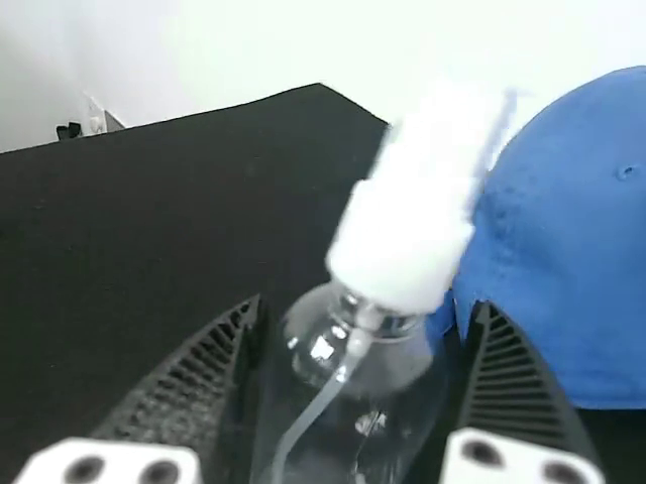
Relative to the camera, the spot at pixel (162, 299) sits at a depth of 235 millimetres.
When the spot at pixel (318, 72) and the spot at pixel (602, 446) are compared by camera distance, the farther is the spot at pixel (318, 72).
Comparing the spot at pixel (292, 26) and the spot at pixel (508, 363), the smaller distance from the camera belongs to the spot at pixel (508, 363).
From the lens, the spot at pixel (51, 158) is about 325 millimetres away.
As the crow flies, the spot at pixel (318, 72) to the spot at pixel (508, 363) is 434 millimetres.
